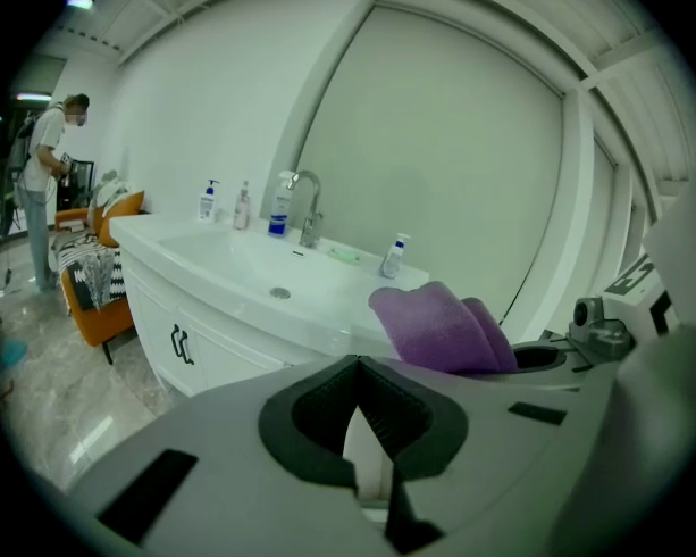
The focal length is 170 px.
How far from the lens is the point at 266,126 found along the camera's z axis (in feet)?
1.844

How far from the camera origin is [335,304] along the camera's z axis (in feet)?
1.823

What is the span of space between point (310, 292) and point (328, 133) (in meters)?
0.783

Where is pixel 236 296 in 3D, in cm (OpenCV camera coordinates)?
(-15.8, 2.6, 22.2)

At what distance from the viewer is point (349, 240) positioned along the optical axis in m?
0.857

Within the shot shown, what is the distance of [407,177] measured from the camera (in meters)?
0.732

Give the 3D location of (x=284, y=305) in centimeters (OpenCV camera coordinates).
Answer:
(-8.9, 3.7, 23.1)

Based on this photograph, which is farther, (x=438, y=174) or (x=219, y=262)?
(x=438, y=174)

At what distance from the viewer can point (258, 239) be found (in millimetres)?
594

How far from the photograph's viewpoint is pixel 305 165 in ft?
2.494

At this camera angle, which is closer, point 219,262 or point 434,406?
point 434,406

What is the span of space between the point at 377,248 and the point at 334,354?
69.9 cm

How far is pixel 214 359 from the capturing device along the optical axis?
33.9 centimetres

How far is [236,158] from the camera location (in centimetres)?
61.5

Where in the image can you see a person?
(45, 152)

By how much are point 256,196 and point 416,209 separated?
75.3cm

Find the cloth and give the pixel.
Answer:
(439,327)

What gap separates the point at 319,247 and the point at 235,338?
1.408ft

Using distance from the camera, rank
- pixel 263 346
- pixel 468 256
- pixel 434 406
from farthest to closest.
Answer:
pixel 468 256, pixel 263 346, pixel 434 406
